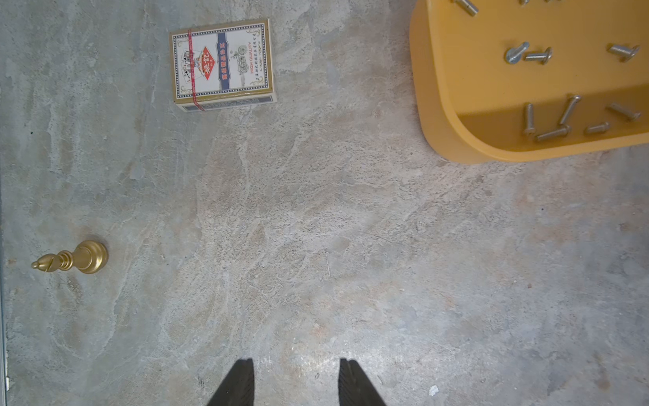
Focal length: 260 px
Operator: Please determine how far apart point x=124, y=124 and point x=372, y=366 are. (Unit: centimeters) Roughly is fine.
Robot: 31 cm
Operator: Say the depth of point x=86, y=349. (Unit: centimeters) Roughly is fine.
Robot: 22 cm
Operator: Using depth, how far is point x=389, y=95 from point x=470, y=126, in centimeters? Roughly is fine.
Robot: 7 cm
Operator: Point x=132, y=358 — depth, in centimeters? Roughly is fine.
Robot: 22 cm
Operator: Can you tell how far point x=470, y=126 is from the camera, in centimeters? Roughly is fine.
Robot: 24 cm
